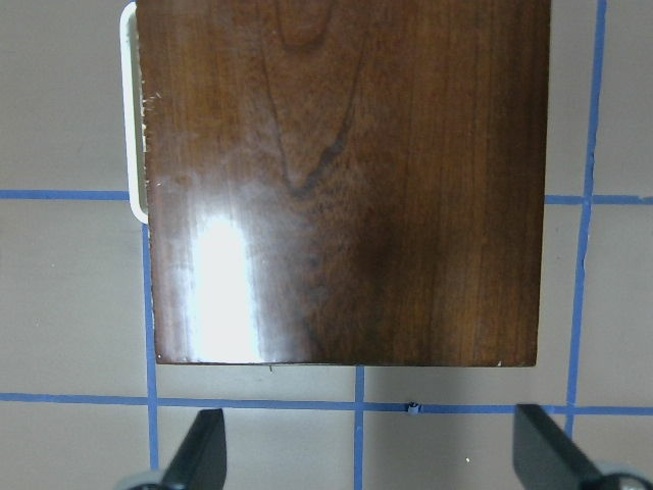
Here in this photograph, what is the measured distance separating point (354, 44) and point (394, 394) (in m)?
0.392

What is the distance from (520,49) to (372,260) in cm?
15.8

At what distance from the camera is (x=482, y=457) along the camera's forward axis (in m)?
0.551

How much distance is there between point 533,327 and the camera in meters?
0.311

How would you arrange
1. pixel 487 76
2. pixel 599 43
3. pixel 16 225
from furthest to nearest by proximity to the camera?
pixel 16 225 → pixel 599 43 → pixel 487 76

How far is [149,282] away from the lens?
53.2 centimetres

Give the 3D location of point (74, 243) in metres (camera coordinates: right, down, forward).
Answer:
(-0.285, -0.004, 0.530)

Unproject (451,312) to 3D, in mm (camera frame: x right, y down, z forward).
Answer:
(80, 43, 310)

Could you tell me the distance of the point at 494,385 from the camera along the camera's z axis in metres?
0.540

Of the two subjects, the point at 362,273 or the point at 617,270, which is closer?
the point at 362,273

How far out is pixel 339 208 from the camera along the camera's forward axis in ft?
0.994

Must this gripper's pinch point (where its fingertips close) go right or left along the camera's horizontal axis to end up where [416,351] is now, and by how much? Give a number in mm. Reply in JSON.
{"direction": "right", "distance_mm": 46}

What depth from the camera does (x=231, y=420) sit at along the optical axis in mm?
551

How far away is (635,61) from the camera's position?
0.494m

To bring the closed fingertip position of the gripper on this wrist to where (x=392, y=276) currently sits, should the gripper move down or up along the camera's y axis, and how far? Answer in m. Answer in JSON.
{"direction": "up", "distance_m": 0.038}

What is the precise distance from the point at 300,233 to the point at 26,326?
1.375 feet

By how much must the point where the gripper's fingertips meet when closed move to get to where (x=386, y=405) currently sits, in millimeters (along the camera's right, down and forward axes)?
(53, 125, 384)

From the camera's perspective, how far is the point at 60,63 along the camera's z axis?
50.7 cm

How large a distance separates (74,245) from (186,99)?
1.040 feet

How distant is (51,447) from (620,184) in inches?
28.20

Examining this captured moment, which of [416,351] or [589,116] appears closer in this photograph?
[416,351]

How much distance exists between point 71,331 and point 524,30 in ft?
1.764

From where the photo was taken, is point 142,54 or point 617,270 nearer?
point 142,54

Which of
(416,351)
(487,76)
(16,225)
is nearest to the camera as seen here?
(487,76)

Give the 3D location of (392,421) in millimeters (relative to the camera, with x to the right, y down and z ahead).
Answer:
(73, 201, 547)

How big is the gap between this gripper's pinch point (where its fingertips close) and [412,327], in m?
0.157

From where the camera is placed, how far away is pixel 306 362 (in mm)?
316
